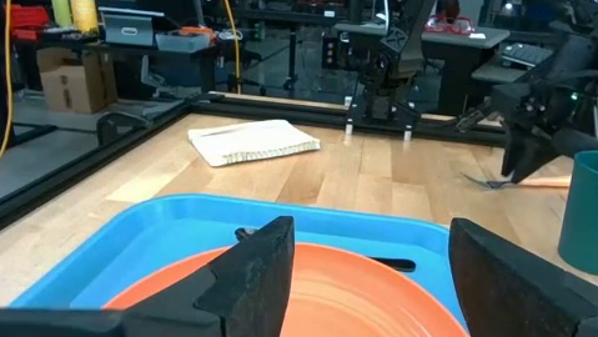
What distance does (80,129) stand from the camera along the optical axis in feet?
9.536

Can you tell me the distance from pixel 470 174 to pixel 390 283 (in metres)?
0.363

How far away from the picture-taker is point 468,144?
749mm

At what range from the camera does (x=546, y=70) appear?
1.644 ft

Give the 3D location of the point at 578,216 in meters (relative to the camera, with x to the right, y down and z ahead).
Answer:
(0.285, 0.049, 0.387)

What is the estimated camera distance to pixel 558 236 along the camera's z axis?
0.458 meters

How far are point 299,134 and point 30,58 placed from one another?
3.523m

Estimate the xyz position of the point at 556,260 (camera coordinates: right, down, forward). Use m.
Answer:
(0.278, 0.099, 0.413)

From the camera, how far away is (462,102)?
44.39 inches

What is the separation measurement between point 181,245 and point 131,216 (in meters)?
0.056

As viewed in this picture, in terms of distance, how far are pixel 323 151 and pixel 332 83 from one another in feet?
10.337

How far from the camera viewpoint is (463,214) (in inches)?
19.57

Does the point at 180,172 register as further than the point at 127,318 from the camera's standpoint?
Yes

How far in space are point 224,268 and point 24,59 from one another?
406.4 cm

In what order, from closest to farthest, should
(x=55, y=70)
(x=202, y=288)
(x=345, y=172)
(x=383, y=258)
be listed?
(x=202, y=288)
(x=383, y=258)
(x=345, y=172)
(x=55, y=70)

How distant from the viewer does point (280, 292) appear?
3.55 inches

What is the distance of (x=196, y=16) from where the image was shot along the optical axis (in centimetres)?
264.8

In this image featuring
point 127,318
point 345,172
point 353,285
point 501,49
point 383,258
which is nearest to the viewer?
point 127,318

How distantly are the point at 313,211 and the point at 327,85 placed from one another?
3406mm

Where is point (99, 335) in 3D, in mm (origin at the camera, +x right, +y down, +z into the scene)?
(-18, 15, 37)

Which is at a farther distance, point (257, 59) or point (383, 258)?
point (257, 59)

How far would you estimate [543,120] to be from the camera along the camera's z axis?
49.1 centimetres

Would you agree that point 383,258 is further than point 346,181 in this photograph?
No
